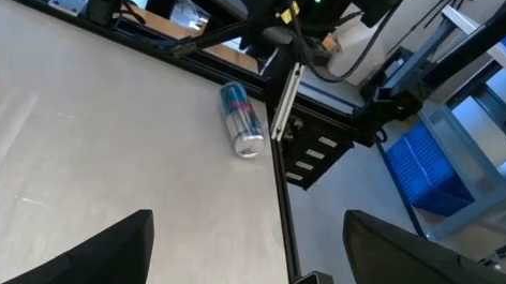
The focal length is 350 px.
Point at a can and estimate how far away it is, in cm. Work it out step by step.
Position in the image: (244, 125)
Edges: (227, 124), (255, 115)
Size in the image = √((255 − 227)² + (124 − 115)²) = 29 px
Real size ≈ 5.2 cm
Distance from the camera = focal length × real size / size in the image = 350 × 5.2 / 29 = 62.8 cm
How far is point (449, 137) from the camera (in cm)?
236.2
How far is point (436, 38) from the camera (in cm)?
227.4
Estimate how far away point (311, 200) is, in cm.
189.0
